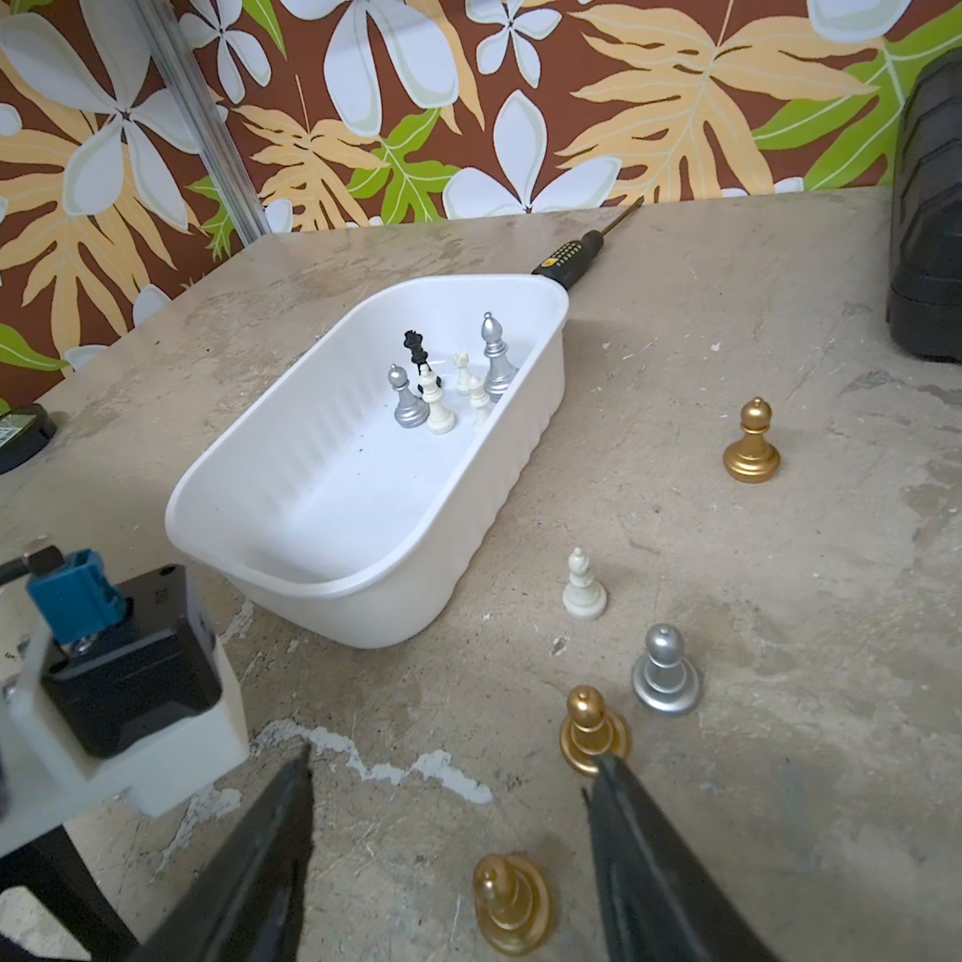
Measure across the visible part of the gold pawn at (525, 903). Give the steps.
Real span ≈ 2.6 cm
Opposite edges: (475, 907), (554, 902)
Span in pixels = sqrt((554 - 475)^2 + (907 - 902)^2) = 79 px
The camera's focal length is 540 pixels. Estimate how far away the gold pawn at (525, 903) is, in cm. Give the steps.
Depth = focal length * real span / span in pixels = 540 * 2.6 / 79 = 17.8 cm
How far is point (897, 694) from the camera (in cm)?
19.5
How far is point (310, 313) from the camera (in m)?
0.579
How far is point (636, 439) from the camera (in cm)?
31.8
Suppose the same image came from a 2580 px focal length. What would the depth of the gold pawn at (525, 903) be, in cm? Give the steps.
Depth = focal length * real span / span in pixels = 2580 * 2.6 / 79 = 84.9 cm
